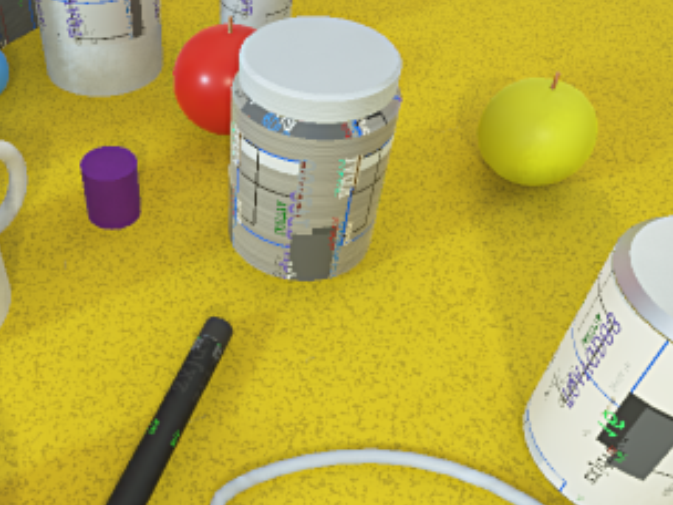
The cylinder at (111, 187) sits 0.38 metres from the camera.
The vector from the cylinder at (111, 187) to the point at (339, 65) has a length of 0.14 metres.
From the camera, the point at (215, 65) is more distant than the point at (339, 65) by 0.10 metres.
The camera sees the point at (206, 428) at a depth of 0.32 metres.
In terms of distance to the camera, between the point at (288, 65) and the point at (640, 448) the larger belongs to the point at (288, 65).
In this image, the point at (32, 147) is behind the point at (534, 468) by roughly 0.11 metres.
